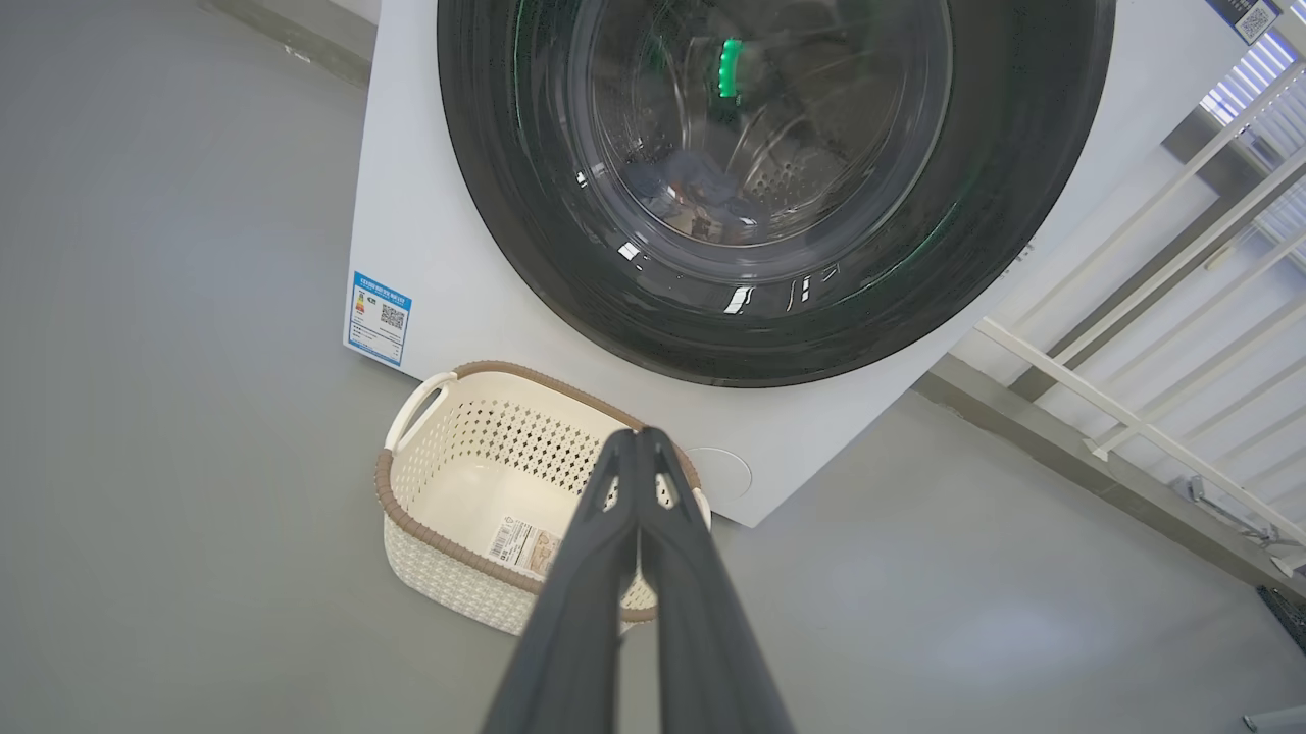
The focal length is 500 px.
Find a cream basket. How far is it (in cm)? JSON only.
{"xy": [449, 510], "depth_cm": 51.6}
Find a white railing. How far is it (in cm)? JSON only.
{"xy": [1188, 259], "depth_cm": 118.6}
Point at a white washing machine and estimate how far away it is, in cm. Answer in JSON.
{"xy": [428, 205], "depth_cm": 46.2}
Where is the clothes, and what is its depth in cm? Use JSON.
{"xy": [703, 199], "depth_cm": 45.8}
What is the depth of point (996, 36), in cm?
30.9
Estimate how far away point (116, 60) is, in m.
0.78
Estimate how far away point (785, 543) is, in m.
0.70
